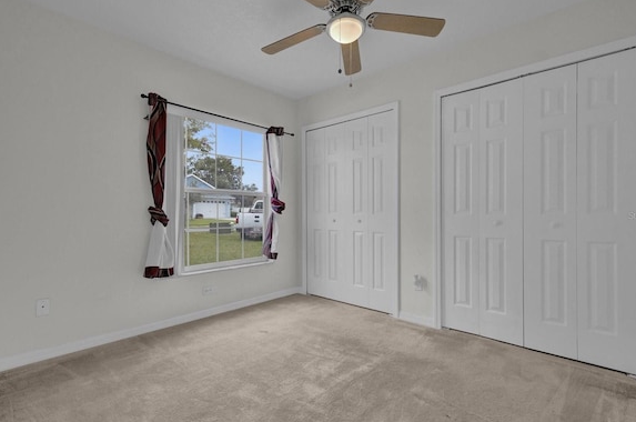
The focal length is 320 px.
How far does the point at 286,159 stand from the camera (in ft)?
14.3

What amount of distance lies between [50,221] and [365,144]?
10.0ft

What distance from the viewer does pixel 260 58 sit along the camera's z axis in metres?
3.28

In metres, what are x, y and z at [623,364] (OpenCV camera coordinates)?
(2.12, 1.07, 2.23)

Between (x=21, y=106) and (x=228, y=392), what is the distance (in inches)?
100

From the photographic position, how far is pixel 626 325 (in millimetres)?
2228

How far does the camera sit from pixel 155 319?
306 centimetres

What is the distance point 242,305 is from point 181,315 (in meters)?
0.73

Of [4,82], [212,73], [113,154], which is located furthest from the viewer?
[212,73]

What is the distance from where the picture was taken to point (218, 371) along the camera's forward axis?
2271mm

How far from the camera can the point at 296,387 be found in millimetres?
2076

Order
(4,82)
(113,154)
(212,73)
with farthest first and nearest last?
(212,73) → (113,154) → (4,82)

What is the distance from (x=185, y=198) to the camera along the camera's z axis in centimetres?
337

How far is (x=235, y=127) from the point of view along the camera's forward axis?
12.4 ft

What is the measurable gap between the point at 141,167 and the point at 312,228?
218cm

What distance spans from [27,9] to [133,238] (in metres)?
1.90

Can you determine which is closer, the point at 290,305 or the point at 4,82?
the point at 4,82

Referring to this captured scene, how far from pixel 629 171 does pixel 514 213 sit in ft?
2.47

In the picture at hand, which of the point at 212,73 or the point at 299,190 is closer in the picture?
the point at 212,73

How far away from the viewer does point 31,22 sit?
95.1 inches

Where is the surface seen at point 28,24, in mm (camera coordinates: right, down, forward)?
(-2182, -1397, 2402)

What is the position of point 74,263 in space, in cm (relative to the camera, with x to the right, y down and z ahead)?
(-199, 43, 258)

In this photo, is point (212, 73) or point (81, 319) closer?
point (81, 319)
